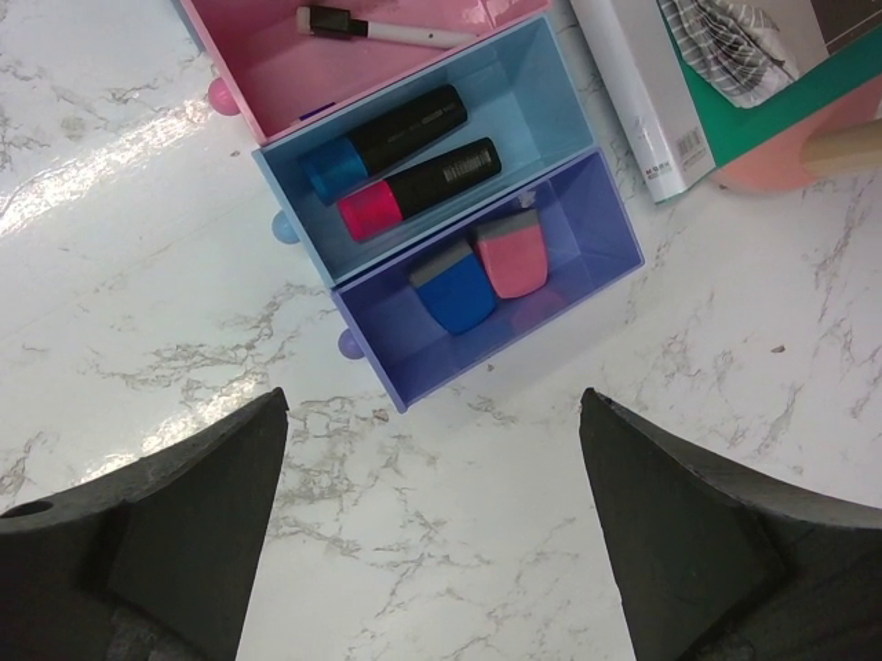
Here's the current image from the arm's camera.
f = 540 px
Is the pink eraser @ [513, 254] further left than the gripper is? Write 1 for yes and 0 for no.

0

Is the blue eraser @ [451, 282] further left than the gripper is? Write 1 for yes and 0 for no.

0

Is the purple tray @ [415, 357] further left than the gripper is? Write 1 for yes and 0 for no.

1

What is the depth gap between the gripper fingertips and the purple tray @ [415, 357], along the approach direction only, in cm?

13.5 centimeters in the pointing direction.

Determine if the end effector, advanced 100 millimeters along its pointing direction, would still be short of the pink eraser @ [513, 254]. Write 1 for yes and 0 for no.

1

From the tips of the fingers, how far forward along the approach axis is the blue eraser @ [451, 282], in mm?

It's 160 millimeters.

